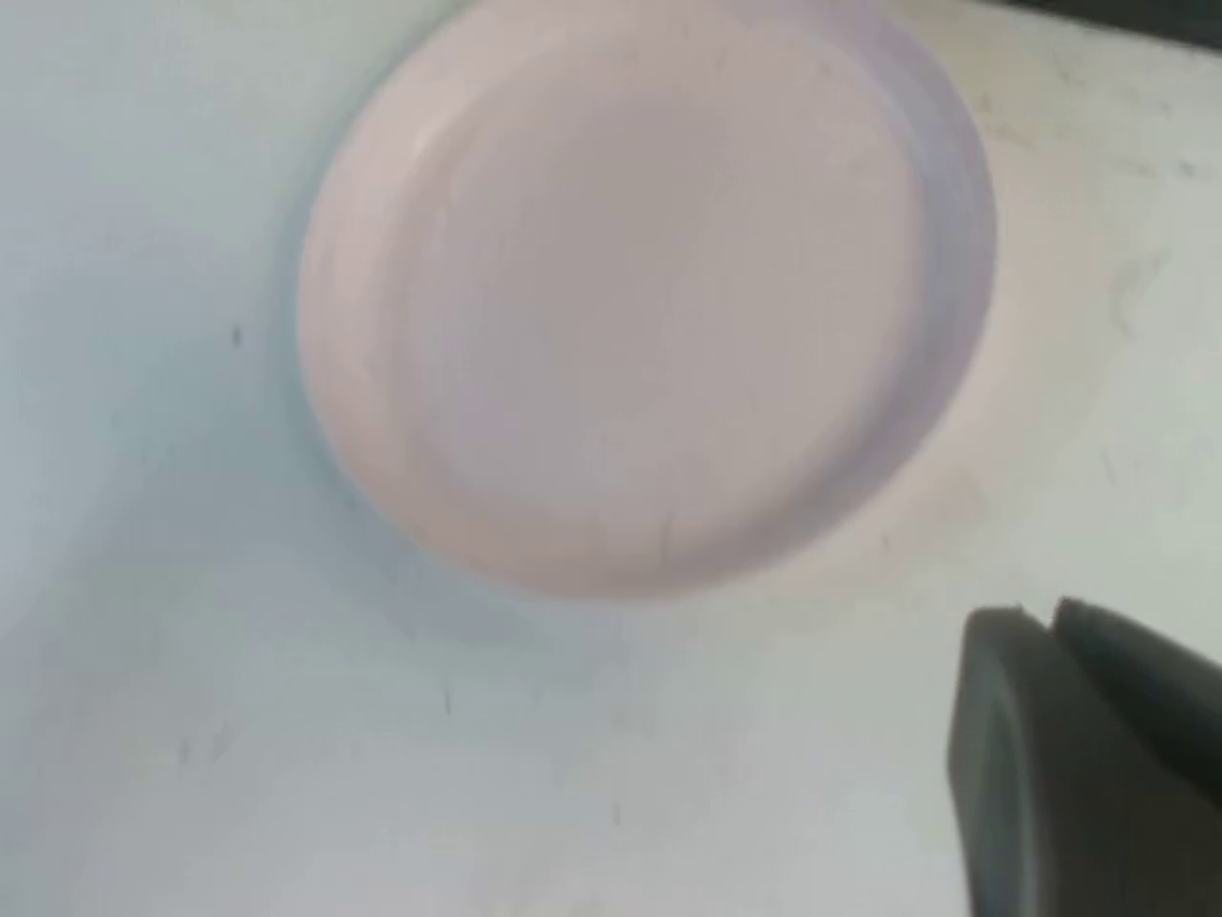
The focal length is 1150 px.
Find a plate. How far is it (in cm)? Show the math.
Location: (646, 266)
Edges: (300, 298), (988, 298)
Apparent size = 988 - 300 = 688 px
True size ≈ 20.4 cm
Depth = focal length × true size / apparent size = 1150 × 20.4 / 688 = 34.1 cm
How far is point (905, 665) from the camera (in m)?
0.285
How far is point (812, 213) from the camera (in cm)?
32.0
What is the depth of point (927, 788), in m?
0.277
